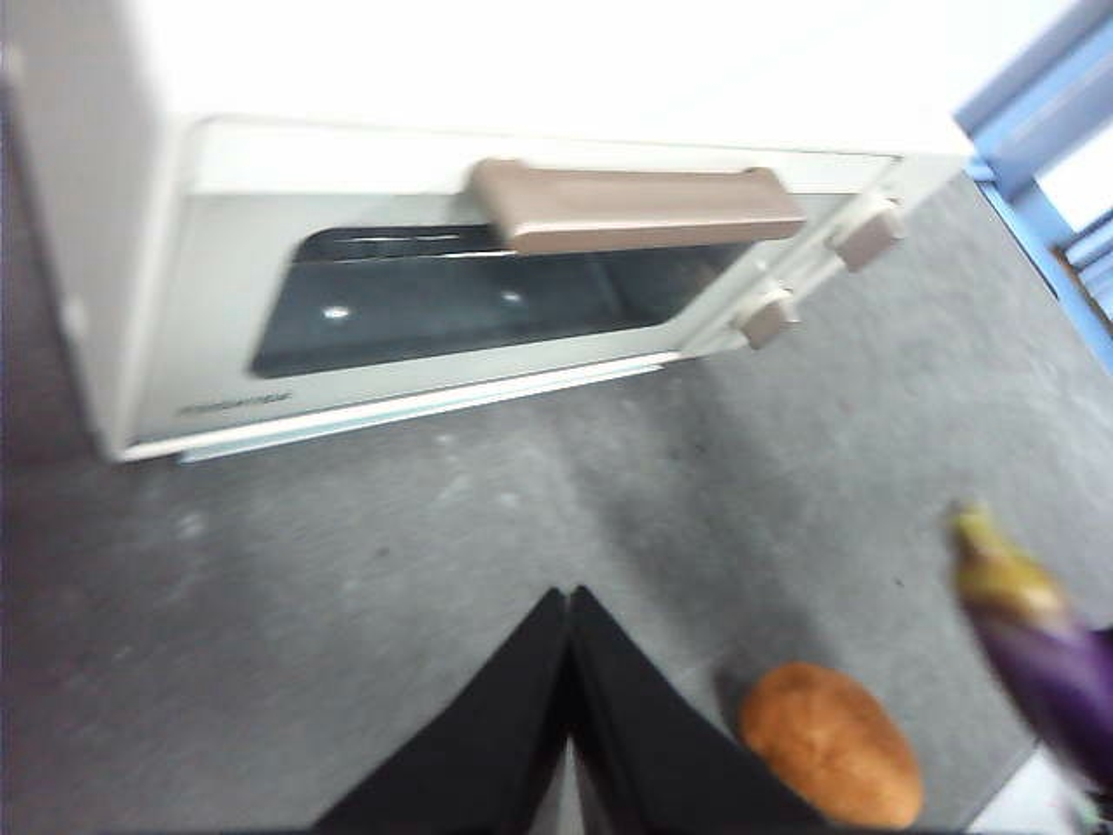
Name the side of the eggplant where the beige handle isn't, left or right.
Right.

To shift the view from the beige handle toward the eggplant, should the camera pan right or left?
Right.

